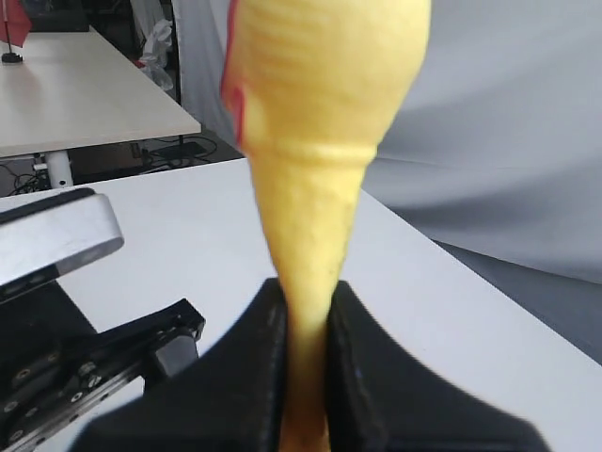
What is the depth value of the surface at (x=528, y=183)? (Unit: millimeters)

Somewhere near 886 mm.

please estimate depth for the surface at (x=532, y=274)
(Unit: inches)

37 in or so.

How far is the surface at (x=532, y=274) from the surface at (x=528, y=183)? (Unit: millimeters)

Estimated: 191 mm.

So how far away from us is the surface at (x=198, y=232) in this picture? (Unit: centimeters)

It's roughly 84 cm from the lens.

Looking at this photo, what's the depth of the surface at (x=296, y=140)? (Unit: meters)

I'd say 0.09 m.

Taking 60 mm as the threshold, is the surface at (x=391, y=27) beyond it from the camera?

yes

